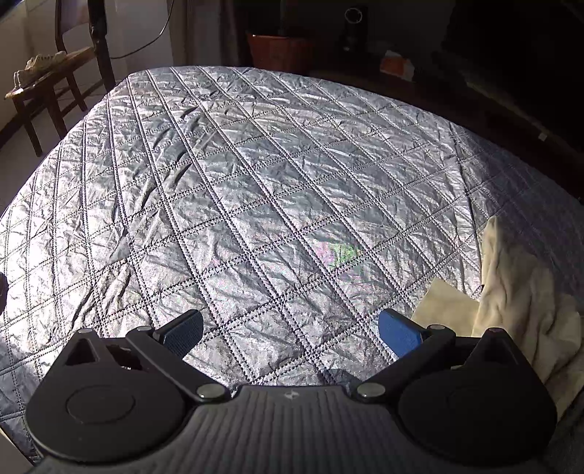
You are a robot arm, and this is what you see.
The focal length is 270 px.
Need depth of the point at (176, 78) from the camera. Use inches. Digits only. 16.5
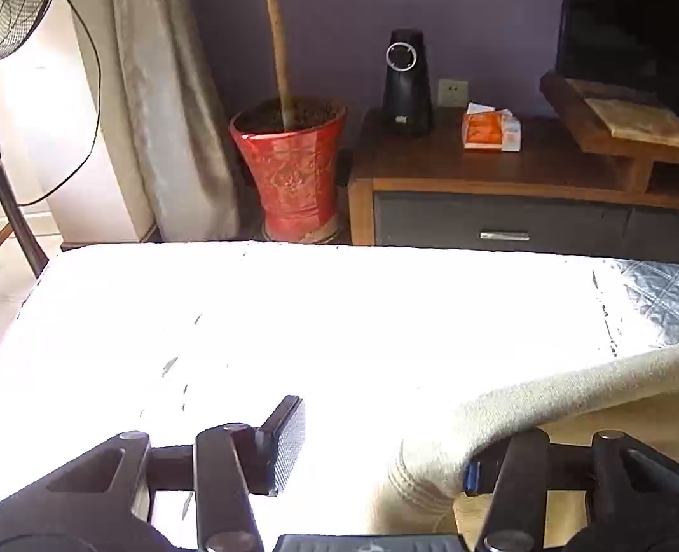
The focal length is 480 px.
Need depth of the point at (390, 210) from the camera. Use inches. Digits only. 38.1
